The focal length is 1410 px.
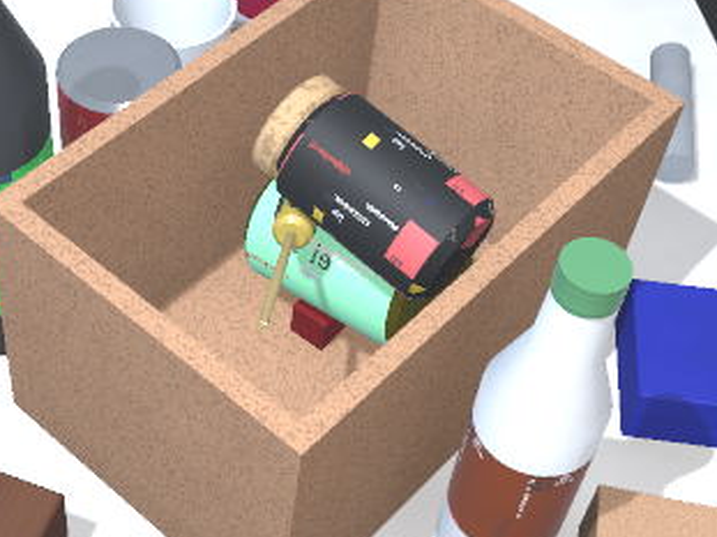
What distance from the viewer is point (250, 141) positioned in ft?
2.653

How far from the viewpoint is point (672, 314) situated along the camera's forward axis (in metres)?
0.826

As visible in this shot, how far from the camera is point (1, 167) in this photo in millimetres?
688

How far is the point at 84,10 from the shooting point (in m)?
1.003

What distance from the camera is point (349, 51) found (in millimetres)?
845

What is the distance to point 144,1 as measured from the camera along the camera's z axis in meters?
0.930

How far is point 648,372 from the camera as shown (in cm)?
79.8

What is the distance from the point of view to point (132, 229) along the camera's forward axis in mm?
757

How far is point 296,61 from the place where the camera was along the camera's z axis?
79.8 cm

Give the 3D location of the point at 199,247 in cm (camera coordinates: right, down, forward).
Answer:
(-9.4, -1.2, 83.3)
